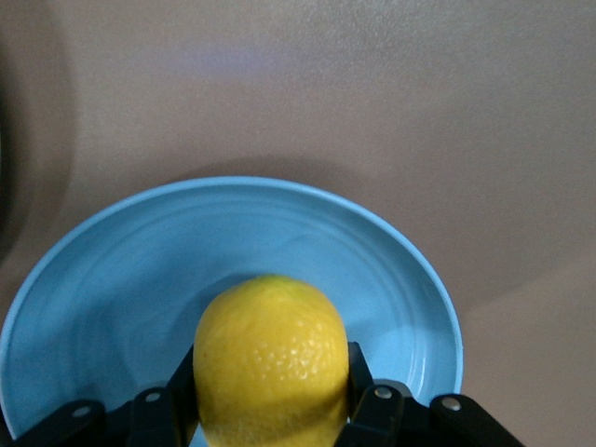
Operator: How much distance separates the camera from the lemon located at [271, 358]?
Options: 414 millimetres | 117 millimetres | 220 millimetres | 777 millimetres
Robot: 117 millimetres
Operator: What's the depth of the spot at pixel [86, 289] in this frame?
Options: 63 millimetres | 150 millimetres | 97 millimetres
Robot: 150 millimetres
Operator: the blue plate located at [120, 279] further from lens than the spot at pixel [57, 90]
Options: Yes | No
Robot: Yes
